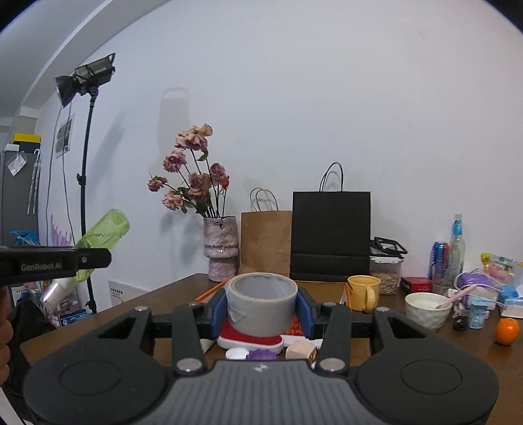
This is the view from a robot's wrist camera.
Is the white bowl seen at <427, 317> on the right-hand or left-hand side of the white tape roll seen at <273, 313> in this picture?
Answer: right
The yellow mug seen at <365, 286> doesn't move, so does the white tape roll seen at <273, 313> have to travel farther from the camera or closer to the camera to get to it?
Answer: farther
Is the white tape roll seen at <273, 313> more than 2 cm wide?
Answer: Yes.
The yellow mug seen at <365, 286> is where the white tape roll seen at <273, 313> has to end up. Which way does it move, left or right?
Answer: right
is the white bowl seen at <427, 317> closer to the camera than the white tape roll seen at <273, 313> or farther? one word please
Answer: farther
